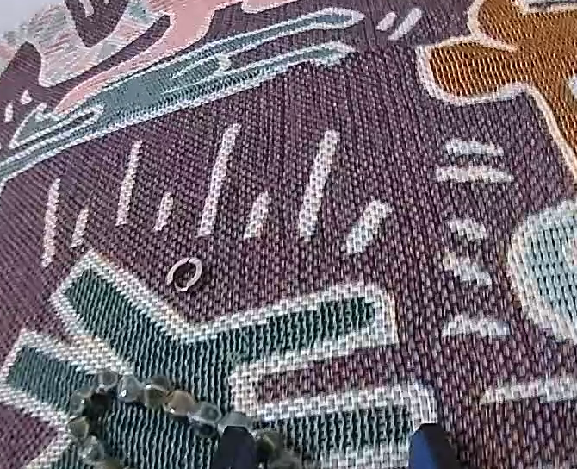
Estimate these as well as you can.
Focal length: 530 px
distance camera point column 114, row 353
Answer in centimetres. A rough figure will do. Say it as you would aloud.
seventeen centimetres
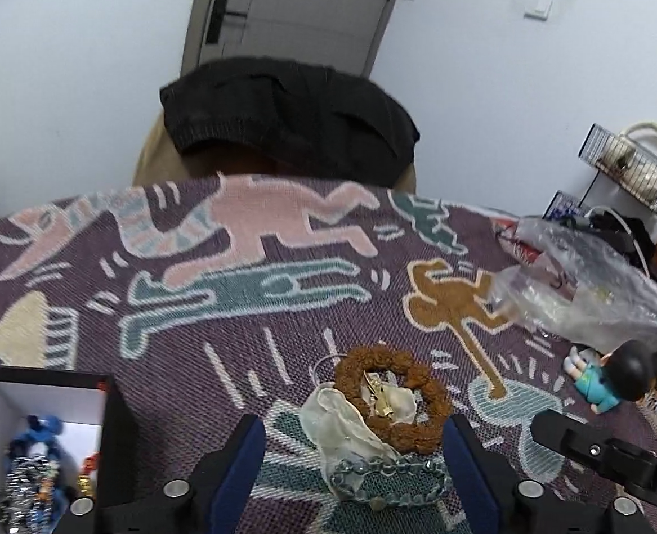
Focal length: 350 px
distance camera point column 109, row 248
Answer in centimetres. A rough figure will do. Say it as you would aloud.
thirty centimetres
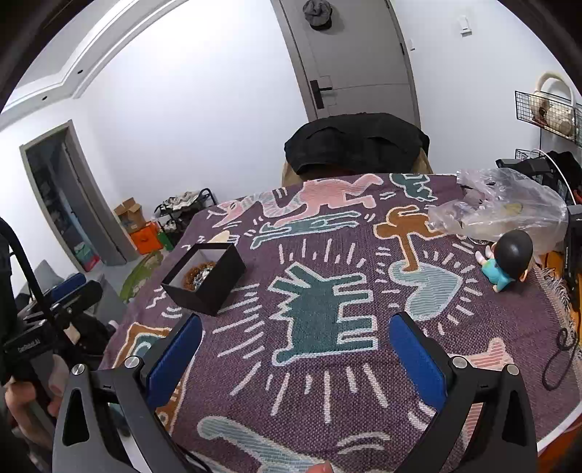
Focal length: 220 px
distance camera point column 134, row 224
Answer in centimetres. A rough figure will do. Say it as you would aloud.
two hundred thirteen centimetres
